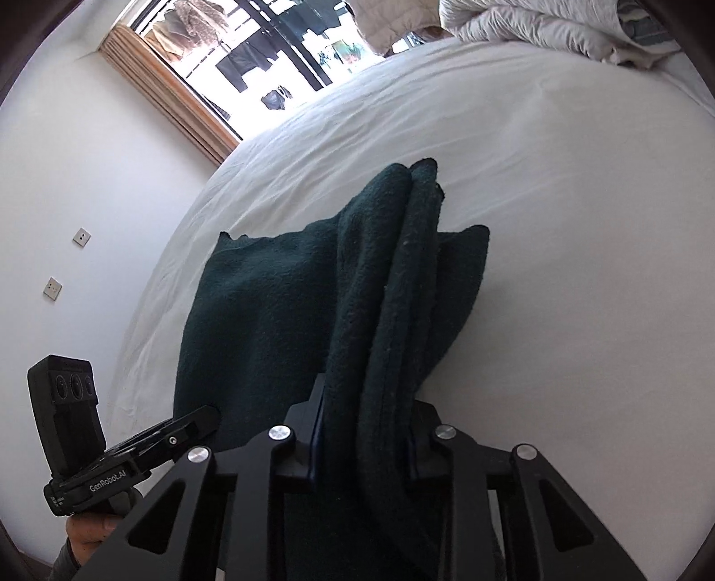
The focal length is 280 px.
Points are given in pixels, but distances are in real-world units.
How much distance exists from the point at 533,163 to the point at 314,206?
9.48 inches

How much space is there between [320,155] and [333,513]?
45.6 centimetres

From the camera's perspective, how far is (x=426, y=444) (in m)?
0.08

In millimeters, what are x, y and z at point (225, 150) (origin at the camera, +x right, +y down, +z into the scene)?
(-1089, -1187, 1912)

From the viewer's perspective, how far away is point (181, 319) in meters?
0.35

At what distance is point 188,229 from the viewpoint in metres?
0.64

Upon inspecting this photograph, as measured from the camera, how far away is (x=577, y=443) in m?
0.08

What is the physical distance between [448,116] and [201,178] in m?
2.14

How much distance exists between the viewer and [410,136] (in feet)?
1.00

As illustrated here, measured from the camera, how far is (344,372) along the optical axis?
94 millimetres

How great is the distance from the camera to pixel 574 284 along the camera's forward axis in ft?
0.41

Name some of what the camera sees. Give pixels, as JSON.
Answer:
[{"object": "white wall", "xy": [89, 177]}, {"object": "bright window", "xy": [268, 56]}]

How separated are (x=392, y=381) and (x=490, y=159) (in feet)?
0.74

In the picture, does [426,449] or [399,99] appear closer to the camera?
[426,449]

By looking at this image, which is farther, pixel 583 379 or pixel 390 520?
pixel 583 379

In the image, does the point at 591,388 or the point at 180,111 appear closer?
the point at 591,388

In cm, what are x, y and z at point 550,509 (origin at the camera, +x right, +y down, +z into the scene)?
(5.3, 5.8, 4.3)

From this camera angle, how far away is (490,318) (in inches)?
5.64
